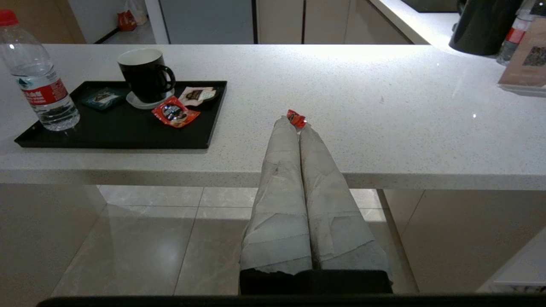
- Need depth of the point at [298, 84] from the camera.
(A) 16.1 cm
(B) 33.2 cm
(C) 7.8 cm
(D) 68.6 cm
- D
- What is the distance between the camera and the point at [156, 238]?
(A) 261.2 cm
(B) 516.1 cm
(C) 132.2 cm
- C
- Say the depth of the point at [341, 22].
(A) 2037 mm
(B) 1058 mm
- A
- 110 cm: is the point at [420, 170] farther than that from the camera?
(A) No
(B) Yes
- A
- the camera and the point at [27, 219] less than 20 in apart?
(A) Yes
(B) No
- B
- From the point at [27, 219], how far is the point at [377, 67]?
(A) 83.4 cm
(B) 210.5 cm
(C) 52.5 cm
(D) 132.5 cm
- D
